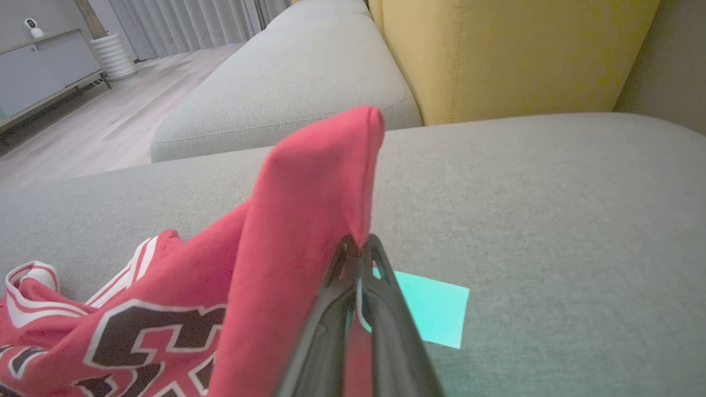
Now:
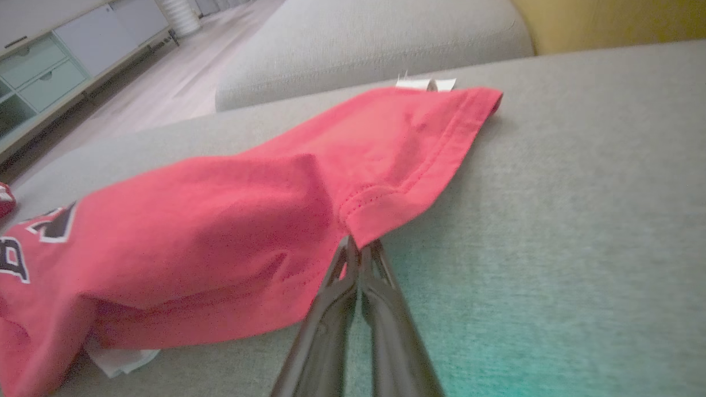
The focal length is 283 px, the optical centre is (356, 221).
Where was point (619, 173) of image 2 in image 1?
[424, 209]
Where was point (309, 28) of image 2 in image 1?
[242, 92]
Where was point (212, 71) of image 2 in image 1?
[147, 116]
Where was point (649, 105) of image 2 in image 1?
[455, 166]
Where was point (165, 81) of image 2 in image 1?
[92, 123]
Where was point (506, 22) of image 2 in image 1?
[397, 98]
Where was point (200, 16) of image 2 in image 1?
[135, 61]
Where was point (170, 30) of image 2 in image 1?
[101, 73]
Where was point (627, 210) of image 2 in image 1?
[423, 231]
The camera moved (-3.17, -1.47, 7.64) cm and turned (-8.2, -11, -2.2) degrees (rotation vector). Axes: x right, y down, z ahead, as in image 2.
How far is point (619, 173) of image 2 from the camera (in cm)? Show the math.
Same point in image 1: (424, 209)
Lens distortion: too large to triangulate
Depth ≈ 13.7 cm
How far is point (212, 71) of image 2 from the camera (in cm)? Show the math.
Same point in image 1: (147, 116)
Lens distortion: small
Without the rotation = (147, 116) rotated by (8.2, 11, 2.2) degrees = (216, 75)
Disparity in x = 216 - 212 = 4 px, too small to triangulate
Depth ≈ 173.7 cm
